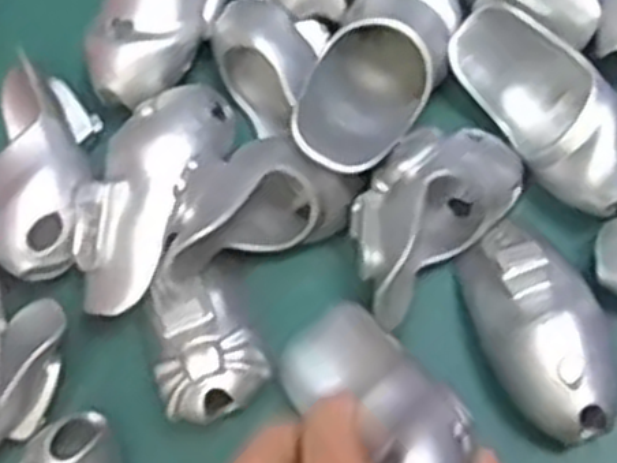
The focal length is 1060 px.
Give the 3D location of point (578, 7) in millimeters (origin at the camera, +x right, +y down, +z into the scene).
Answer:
(93, -77, 355)

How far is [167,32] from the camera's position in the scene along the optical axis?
36.5 cm

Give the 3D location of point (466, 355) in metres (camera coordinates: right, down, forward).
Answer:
(0.053, 0.041, 0.352)

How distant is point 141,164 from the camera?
348 mm

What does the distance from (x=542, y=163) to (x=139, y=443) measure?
0.163m

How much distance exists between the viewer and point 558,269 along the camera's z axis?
0.331 metres

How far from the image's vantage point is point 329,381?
1.079 feet

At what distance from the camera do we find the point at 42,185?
353 mm

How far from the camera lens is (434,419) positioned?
295mm

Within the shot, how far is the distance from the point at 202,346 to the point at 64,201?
0.068 m

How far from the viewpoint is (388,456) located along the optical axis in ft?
0.919

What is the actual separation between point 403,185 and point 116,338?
11.4 cm

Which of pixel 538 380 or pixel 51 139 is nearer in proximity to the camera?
pixel 538 380

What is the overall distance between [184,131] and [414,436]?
4.98 inches

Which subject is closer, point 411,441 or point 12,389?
point 411,441

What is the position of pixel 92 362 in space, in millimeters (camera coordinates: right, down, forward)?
(-72, 44, 365)

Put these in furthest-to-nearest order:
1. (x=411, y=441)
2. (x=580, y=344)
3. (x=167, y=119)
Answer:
(x=167, y=119) > (x=580, y=344) > (x=411, y=441)

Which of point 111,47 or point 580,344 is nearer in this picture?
point 580,344

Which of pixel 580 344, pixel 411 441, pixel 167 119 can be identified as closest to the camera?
pixel 411 441

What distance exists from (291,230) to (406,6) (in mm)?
87

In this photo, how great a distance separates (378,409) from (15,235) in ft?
0.435

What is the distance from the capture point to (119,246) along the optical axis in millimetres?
342

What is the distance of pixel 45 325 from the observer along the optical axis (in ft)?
1.138
